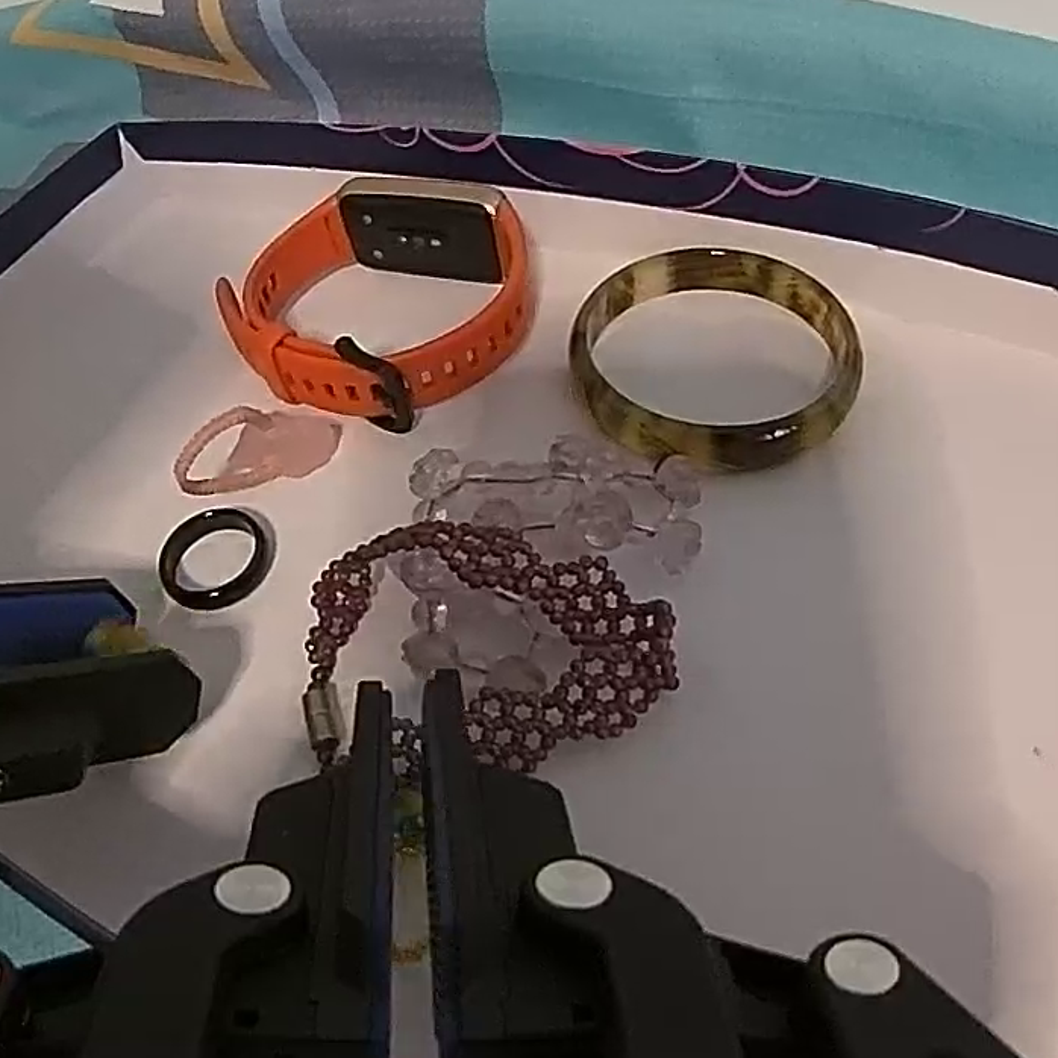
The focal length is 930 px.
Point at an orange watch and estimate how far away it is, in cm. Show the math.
Location: (384, 220)
Edge pixels: (268, 387), (513, 208)
Apparent size = √((513 - 268)² + (387 - 208)²) = 303 px
Real size ≈ 6.7 cm
Depth = focal length · real size / apparent size = 930 · 6.7 / 303 = 20.6 cm
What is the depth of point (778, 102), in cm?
23.1
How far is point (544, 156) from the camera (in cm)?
20.8
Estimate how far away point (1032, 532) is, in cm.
14.3
